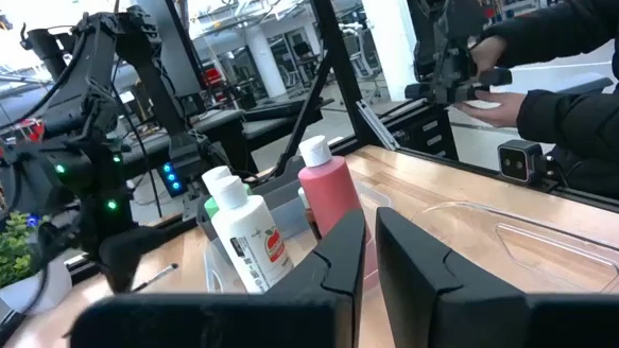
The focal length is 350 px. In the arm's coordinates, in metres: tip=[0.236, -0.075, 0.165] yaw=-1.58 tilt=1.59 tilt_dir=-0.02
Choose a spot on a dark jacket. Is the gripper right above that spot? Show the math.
Dark jacket: at (613, 129)
Where the gripper would land: below the image
Gap right in the image ≈ 0.288 m
Gap up in the image ≈ 0.304 m
Image right, in the arm's axes = (cos(yaw), sin(yaw)) = (cos(-1.58), sin(-1.58)) = (-0.009, -1.000)
Image up, in the arm's axes = (-sin(yaw), cos(yaw)) = (1.000, -0.009)
Move = gap right × image right + gap up × image up = 0.288 × (-0.009, -1.000) + 0.304 × (1.000, -0.009) = (0.301, -0.291) m
New position = tip + move = (0.236, -0.075) + (0.301, -0.291) = (0.537, -0.366) m
Distance to move = √(0.301² + (-0.291)²) = 0.419 m
Lined up (within 0.02 m)? 0.419 ≥ 0.02, so no
